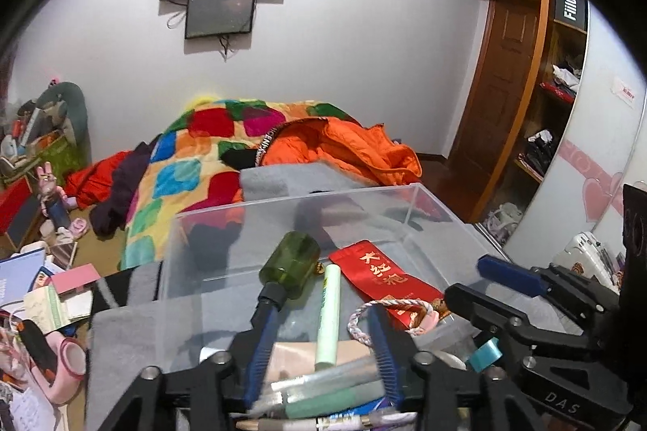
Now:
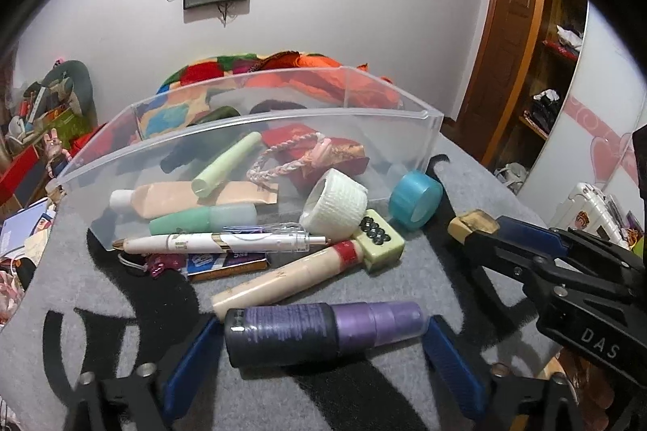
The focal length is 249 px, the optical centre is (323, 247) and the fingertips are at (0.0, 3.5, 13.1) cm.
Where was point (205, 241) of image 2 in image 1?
[353, 424]
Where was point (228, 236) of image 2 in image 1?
[375, 419]
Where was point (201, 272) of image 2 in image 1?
out of view
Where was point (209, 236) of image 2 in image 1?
[358, 419]
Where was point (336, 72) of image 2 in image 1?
[406, 192]
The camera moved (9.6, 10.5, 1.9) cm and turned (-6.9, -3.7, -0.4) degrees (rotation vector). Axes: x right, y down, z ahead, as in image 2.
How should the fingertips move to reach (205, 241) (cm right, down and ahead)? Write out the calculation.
In image 1: (353, 424)
Lens distortion: too large to triangulate
Depth by eye ≈ 12.7 cm
Right of the camera ≈ -6.6 cm
Down from the camera ≈ -0.3 cm
From the fingertips = (right, down, depth) - fingertips = (-6.6, -0.3, 12.7) - (0.0, 3.5, 13.1) = (-6.6, -3.8, -0.4) cm
Between the fingers? no
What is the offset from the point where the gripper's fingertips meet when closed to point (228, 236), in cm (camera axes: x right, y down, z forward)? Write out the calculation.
In image 1: (375, 419)
Lens distortion: too large to triangulate
Depth by eye ≈ 12.8 cm
Right of the camera ≈ -5.2 cm
Down from the camera ≈ -0.6 cm
From the fingertips = (right, down, depth) - fingertips = (-5.2, -0.6, 12.8) - (0.0, 3.5, 13.1) = (-5.2, -4.1, -0.3) cm
Between the fingers? no
